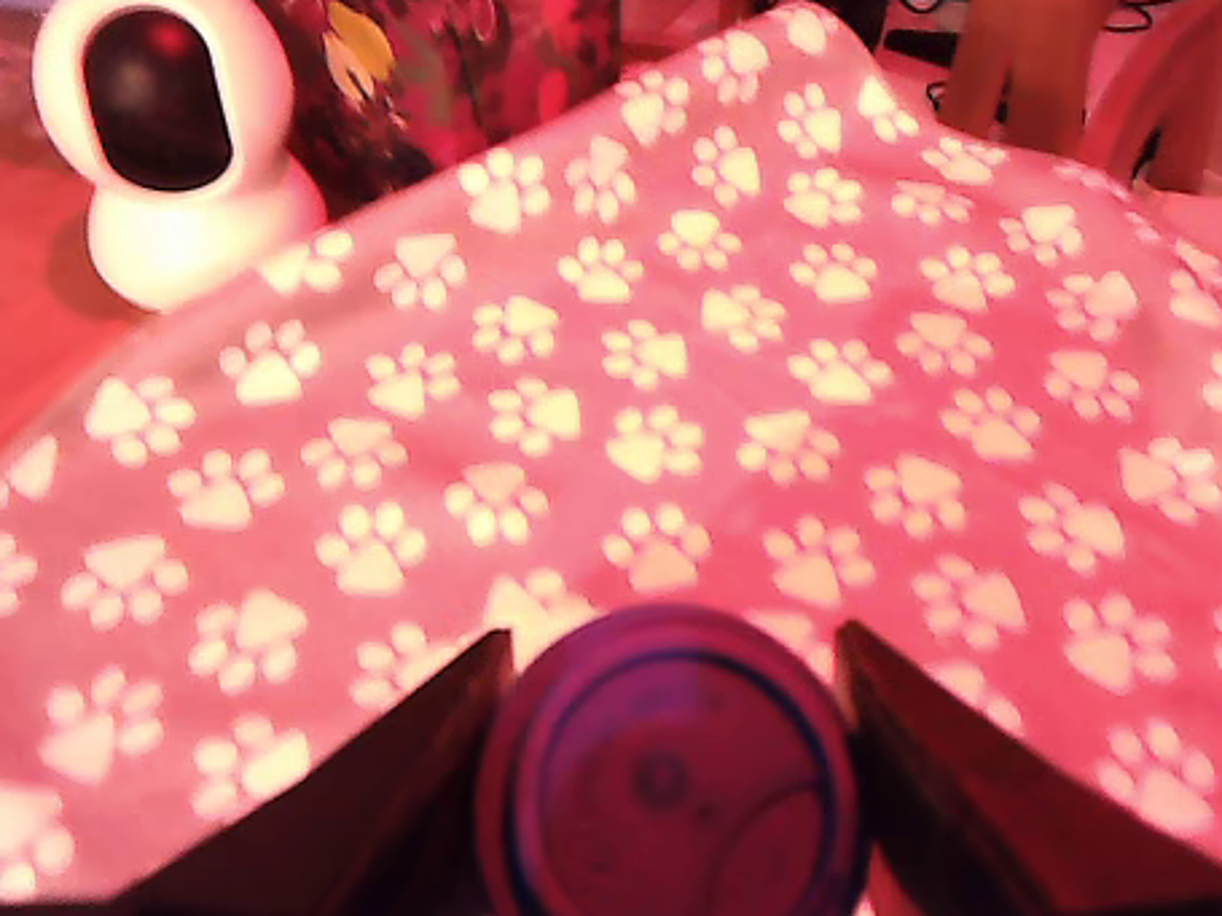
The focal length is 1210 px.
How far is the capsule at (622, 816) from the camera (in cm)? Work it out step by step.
Real size ≈ 3.4 cm
Endpoints: (474, 816), (860, 816)
Size in the image = 860 - 474 = 386 px
Distance from the camera = focal length × real size / size in the image = 1210 × 3.4 / 386 = 10.7 cm
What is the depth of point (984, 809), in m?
0.087
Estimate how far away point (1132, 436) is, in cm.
41.5
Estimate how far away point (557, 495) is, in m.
0.394
